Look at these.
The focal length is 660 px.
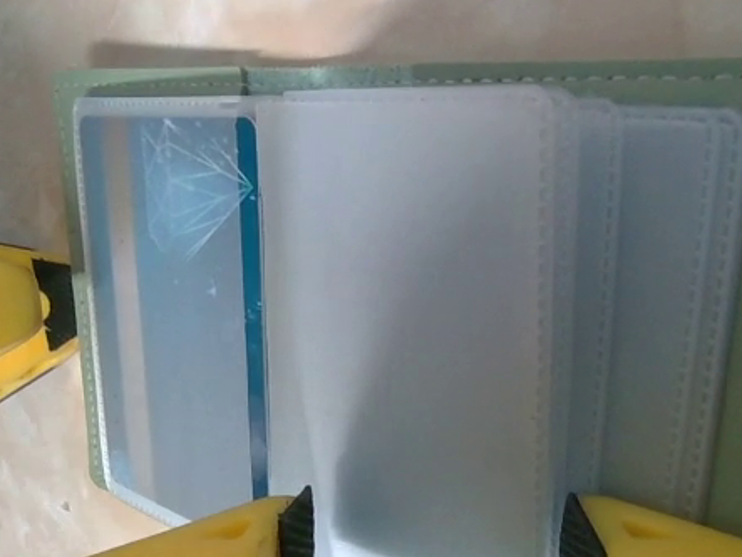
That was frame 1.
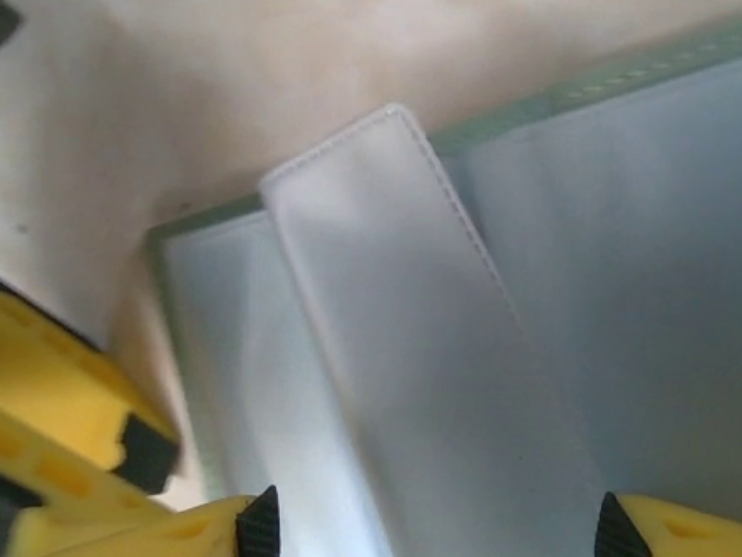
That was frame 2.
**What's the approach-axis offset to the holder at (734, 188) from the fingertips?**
15 millimetres

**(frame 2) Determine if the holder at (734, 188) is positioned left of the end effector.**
No

